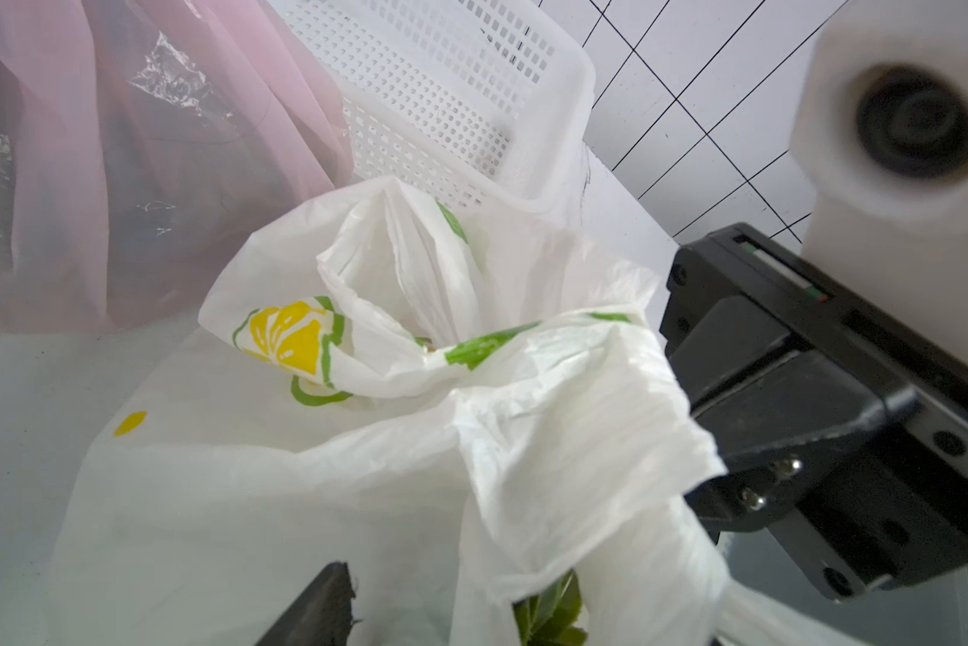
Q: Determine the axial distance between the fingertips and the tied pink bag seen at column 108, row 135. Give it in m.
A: 0.143
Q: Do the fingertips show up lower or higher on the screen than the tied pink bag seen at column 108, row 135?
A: lower
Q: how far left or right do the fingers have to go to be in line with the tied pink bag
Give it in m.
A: left by 0.168
